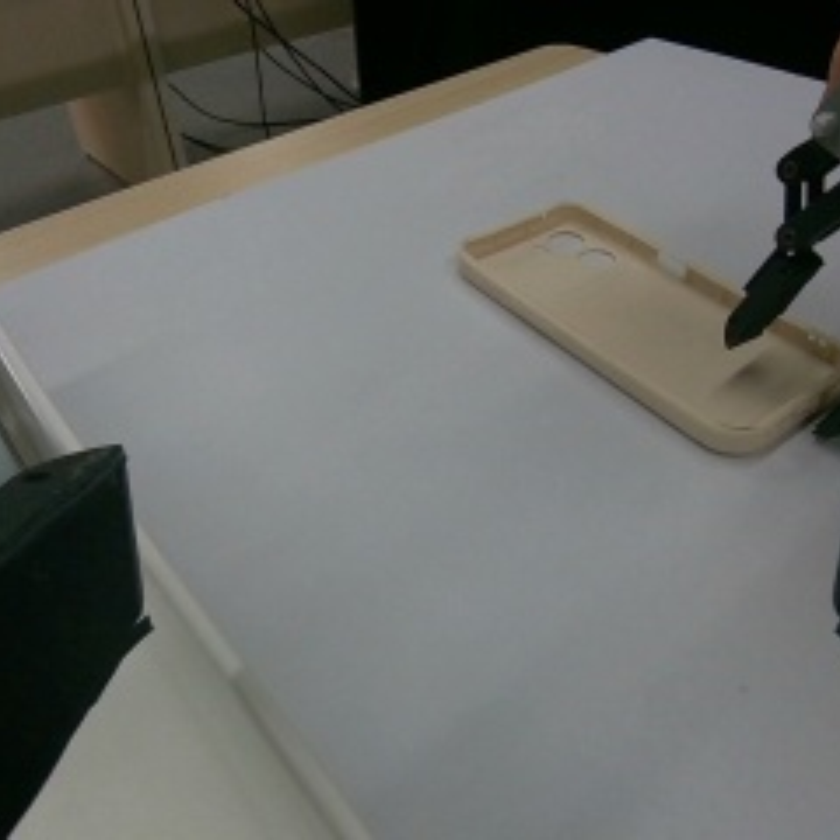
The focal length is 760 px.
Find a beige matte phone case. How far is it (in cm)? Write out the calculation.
Location: (631, 309)
Edges: (479, 238), (813, 416)
Size in pixels = √((813 − 479)² + (416 − 238)²) = 378 px
Physical size ≈ 17.3 cm
Distance from the camera = focal length × physical size / size in pixels = 760 × 17.3 / 378 = 34.8 cm
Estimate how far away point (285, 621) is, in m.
0.226
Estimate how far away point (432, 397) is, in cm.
30.0
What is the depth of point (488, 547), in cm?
24.6
